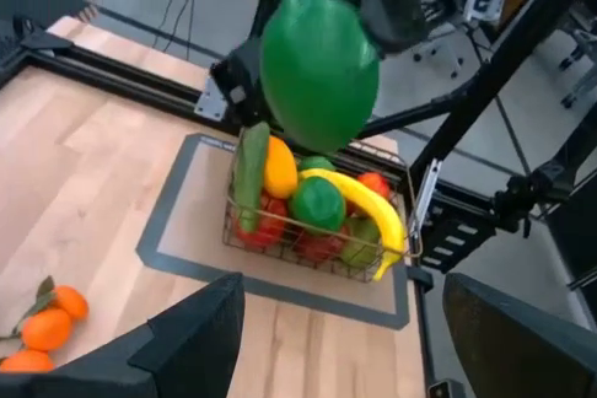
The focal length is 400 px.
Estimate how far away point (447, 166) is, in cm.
261.2
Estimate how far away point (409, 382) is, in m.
0.56
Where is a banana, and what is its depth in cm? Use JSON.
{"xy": [356, 192], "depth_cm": 55.8}
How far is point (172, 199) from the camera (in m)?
0.60
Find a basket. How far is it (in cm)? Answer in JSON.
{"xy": [305, 246], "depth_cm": 57.2}
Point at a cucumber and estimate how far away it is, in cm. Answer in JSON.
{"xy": [252, 145], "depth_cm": 54.6}
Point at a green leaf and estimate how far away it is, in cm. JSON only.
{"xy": [48, 284], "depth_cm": 43.0}
